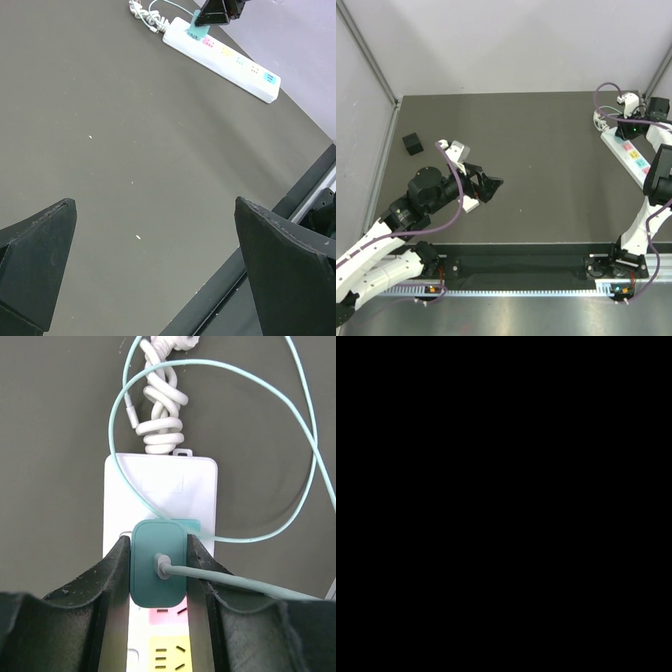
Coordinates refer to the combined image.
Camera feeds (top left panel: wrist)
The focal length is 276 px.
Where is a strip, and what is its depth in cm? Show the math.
Location: (233, 62)
Edges: (169, 28), (277, 92)
Apparent size = √((277 − 169)² + (92 − 28)²) = 126 px
True size ≈ 29.8 cm
Depth = focal length × true size / apparent size = 276 × 29.8 / 126 = 65.3 cm
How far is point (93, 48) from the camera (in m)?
0.566
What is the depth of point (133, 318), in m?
0.366
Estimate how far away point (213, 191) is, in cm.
49.9
